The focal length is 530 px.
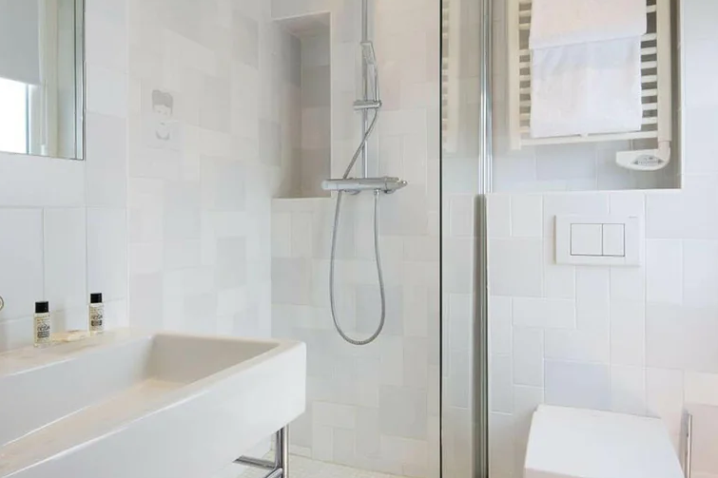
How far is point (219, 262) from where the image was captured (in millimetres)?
1812

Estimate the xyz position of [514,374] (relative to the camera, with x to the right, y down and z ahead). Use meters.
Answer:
(0.53, 0.46, 1.84)

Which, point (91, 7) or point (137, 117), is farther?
point (137, 117)

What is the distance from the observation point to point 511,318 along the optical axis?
6.05ft

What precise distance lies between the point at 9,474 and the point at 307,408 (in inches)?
55.7

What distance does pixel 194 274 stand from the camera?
5.60ft

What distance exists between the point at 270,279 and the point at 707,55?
1.61 m

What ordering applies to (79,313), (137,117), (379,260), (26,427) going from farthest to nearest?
(379,260) > (137,117) > (79,313) > (26,427)

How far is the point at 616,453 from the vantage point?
143 centimetres

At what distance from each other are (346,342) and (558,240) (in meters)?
0.79

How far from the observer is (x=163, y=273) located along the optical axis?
1583mm

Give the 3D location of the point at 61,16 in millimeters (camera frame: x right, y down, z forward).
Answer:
(-649, -487, 1128)

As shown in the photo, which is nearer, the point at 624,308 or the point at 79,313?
the point at 79,313

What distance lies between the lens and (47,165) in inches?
42.8

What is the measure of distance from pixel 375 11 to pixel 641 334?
1391mm

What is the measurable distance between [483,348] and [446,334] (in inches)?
13.9

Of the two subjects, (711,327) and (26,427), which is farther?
(711,327)

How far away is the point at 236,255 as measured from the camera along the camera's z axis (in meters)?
1.88

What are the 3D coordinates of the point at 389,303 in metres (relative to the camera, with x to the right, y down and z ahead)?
(0.10, 0.21, 1.77)

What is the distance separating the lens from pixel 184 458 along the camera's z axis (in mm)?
721

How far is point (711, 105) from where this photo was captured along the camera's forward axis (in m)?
1.60

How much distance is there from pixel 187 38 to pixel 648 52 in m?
1.50

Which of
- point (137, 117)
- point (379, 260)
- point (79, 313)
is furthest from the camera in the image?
point (379, 260)
